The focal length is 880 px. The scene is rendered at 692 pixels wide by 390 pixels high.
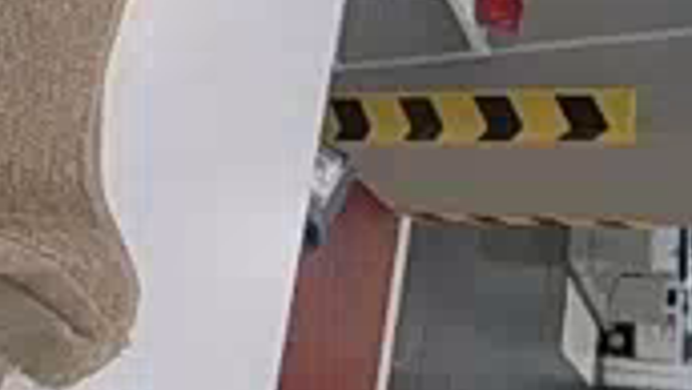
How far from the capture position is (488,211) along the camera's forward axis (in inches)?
108.24

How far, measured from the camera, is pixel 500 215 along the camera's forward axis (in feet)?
9.081

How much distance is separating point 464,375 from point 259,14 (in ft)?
12.532

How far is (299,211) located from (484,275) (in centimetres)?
392.5

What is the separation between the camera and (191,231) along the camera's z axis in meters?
0.341

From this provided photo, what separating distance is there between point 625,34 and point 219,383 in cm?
188.5

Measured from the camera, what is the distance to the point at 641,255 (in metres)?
7.148

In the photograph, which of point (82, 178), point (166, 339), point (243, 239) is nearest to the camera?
point (82, 178)

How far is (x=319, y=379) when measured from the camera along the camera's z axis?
8.437 ft

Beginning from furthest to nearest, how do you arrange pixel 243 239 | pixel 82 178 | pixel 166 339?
1. pixel 243 239
2. pixel 166 339
3. pixel 82 178

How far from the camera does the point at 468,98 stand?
2.161 meters

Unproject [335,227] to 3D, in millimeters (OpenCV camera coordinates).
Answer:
(-38, 99, 2624)

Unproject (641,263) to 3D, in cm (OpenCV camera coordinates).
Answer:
(231.7, 55.6, 722.0)

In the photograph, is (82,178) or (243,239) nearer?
(82,178)

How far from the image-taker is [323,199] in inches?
83.46

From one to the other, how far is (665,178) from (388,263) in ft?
3.446

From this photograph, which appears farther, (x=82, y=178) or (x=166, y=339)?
(x=166, y=339)

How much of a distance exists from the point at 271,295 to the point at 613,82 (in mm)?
1774

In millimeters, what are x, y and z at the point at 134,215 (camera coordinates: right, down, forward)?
(-76, 7, 307)

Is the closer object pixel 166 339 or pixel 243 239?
pixel 166 339

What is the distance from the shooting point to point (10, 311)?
22.1 cm

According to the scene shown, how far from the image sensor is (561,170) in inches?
91.65

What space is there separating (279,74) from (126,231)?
0.131m
